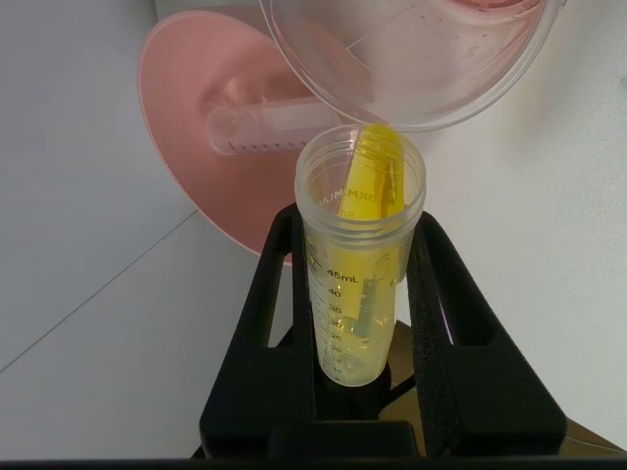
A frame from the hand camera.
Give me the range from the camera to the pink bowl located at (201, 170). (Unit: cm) 28.5
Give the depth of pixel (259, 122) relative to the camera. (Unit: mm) 248
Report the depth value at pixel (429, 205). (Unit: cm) 27.5
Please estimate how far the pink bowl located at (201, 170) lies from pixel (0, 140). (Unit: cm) 11.7
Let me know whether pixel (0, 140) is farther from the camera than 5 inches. yes
